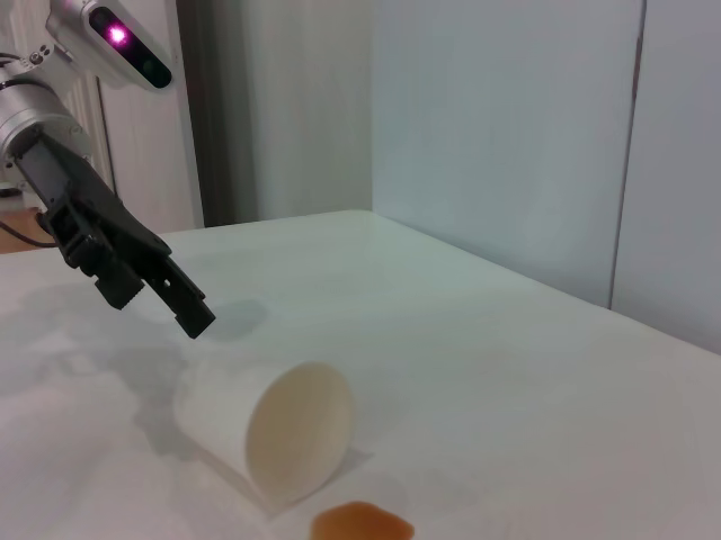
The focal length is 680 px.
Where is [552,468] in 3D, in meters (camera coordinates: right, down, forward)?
(0.101, 0.107, 0.375)

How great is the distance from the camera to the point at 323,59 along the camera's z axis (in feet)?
3.683

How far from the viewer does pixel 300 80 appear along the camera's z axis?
3.978 feet

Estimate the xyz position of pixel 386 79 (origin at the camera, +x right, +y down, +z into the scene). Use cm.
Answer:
(2.2, -22.4, 79.4)

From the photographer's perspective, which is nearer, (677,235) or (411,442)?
(411,442)

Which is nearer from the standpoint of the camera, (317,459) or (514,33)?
(317,459)

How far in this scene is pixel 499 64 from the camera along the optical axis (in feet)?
2.061

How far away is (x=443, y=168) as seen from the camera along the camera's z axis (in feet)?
2.412

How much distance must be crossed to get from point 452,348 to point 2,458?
0.303 m

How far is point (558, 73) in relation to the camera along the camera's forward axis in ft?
1.870

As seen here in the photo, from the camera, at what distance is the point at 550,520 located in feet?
1.103

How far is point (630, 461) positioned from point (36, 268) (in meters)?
0.590

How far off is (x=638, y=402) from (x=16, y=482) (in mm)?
368

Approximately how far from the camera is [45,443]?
1.309ft

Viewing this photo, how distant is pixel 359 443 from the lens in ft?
1.303

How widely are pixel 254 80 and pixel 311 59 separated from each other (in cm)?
26.8

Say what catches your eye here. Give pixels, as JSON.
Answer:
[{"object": "stain", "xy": [361, 524]}]

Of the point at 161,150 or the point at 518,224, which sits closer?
the point at 518,224
